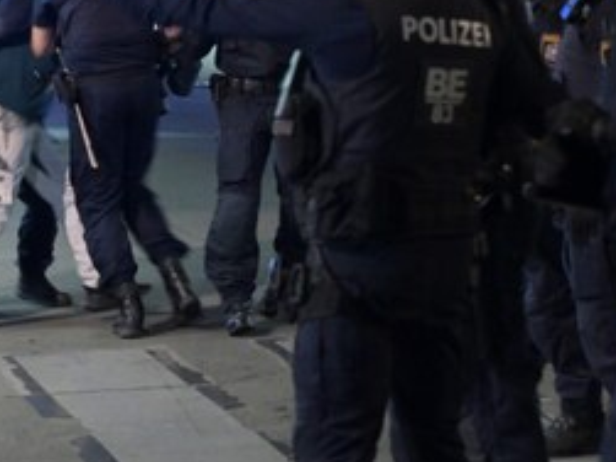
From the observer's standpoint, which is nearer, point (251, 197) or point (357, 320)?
point (357, 320)

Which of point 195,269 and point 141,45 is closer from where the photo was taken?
point 141,45

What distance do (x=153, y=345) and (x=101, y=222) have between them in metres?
0.71

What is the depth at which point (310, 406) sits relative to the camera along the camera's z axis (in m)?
5.35

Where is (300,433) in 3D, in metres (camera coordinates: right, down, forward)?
(-0.02, 0.49, 5.40)

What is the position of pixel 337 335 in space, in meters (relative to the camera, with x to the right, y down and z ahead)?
(0.07, 0.25, 5.30)

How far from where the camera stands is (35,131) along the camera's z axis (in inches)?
437

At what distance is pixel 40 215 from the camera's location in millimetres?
11687

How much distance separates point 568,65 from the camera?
7.46 meters

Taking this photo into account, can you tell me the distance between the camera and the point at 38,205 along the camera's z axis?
11695 millimetres

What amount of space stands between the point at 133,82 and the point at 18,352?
1.40 metres

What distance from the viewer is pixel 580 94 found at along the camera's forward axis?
7304 mm

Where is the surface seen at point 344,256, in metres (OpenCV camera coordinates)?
(0.09, 0.06, 5.33)

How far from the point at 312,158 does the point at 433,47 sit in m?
0.39

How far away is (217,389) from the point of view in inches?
374

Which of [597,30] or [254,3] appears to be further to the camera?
[597,30]

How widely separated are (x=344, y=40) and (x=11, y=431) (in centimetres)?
394

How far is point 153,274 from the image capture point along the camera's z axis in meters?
12.6

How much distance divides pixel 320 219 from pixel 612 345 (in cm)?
106

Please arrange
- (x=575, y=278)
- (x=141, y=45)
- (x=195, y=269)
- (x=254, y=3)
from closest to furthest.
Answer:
(x=254, y=3) → (x=575, y=278) → (x=141, y=45) → (x=195, y=269)

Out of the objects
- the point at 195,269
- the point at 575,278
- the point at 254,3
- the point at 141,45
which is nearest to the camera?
the point at 254,3

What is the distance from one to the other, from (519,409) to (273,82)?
499 centimetres

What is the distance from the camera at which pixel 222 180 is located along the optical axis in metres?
11.1
